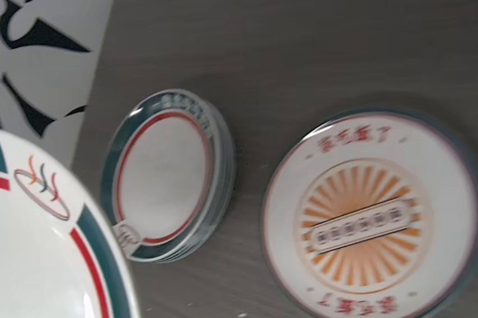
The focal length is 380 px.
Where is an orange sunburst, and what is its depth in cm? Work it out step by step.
Pixel: (368, 221)
Endpoints: (363, 159), (363, 292)
Size in pixels = 292 − 159 = 133 px
Real size ≈ 11.0 cm
Distance = focal length × real size / size in pixels = 380 × 11.0 / 133 = 31.4 cm
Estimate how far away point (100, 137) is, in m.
0.624
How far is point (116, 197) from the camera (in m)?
0.507
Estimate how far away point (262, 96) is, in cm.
43.7
